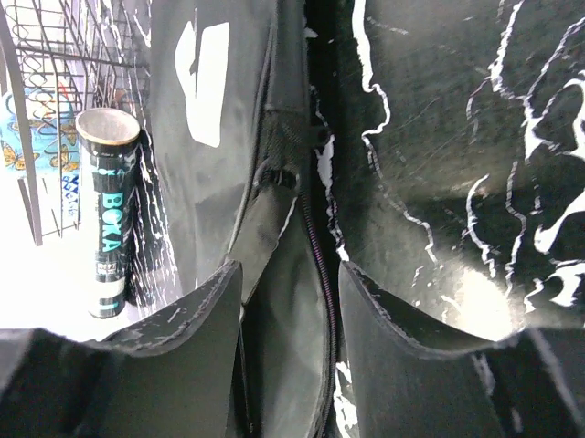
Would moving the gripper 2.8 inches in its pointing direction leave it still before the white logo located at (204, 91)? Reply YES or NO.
YES.
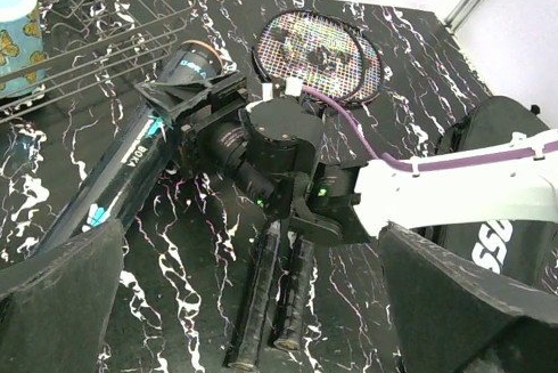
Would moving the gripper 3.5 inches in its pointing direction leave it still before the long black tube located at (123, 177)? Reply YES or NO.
YES.
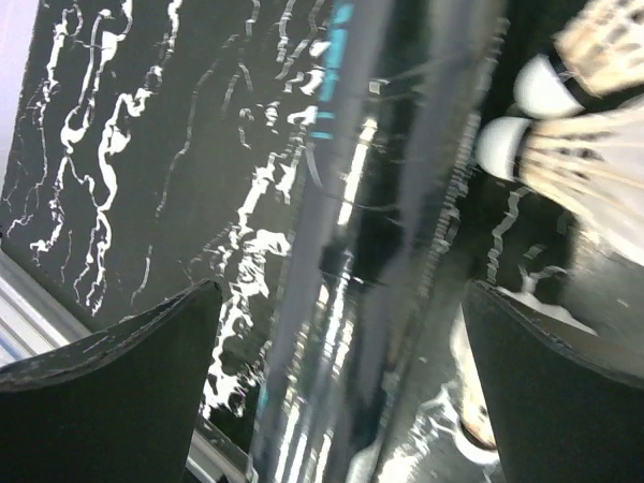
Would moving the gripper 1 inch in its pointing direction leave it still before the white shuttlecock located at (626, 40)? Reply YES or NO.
YES.
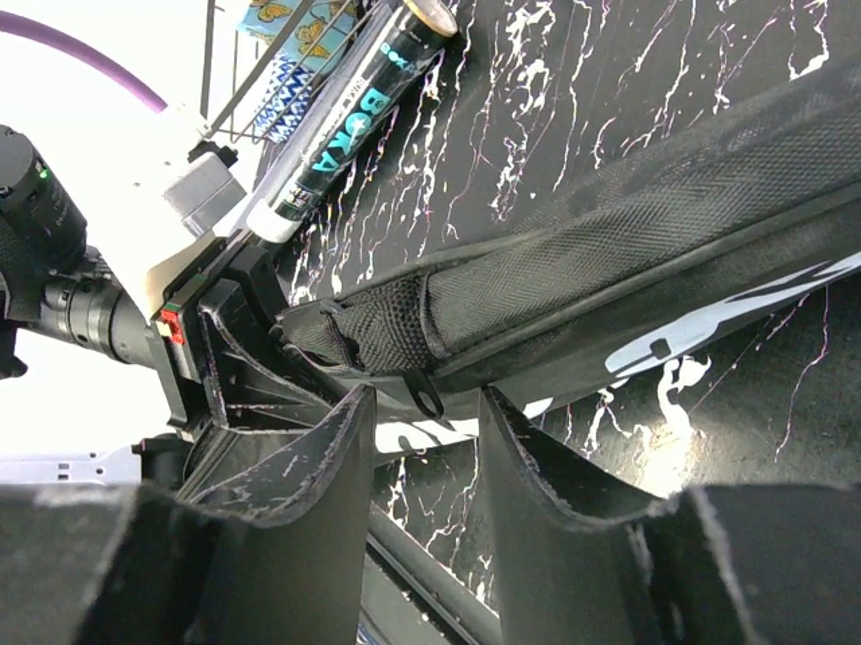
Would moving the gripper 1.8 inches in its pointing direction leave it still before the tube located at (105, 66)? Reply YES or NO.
YES.
